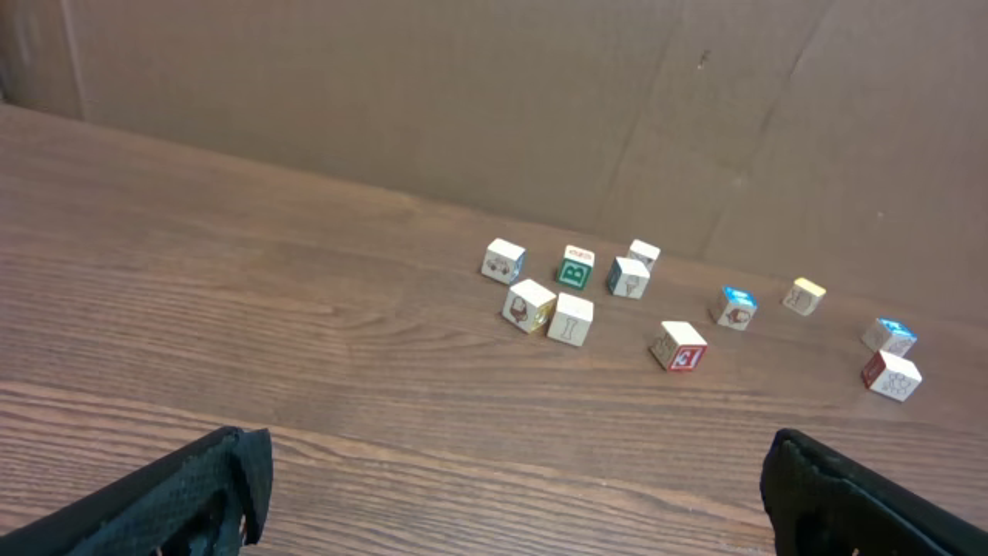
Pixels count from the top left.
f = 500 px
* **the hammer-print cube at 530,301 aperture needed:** 3.8 cm
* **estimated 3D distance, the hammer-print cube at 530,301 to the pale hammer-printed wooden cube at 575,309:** 3.8 cm
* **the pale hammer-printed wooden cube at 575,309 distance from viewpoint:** 41.2 cm
